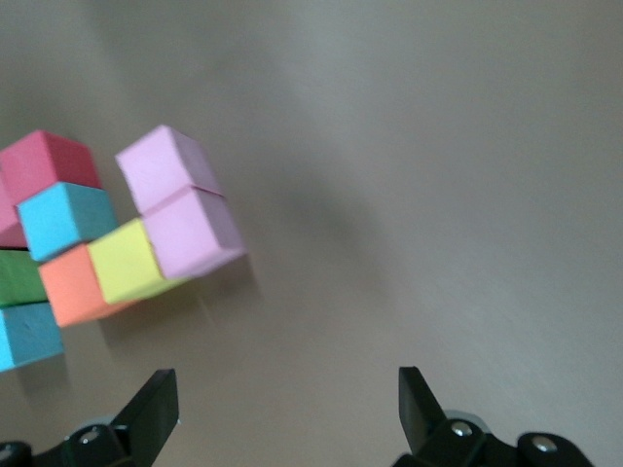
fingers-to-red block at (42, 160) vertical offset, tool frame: Up by 10.9 centimeters.
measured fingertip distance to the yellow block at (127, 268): 23.5 centimeters.
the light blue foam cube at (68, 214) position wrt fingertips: Left by 22.2 centimeters; up by 5.6 centimeters; forward by 20.4 centimeters.
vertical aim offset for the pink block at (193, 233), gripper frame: Up by 4.2 centimeters.
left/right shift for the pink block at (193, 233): Left by 9.0 centimeters.
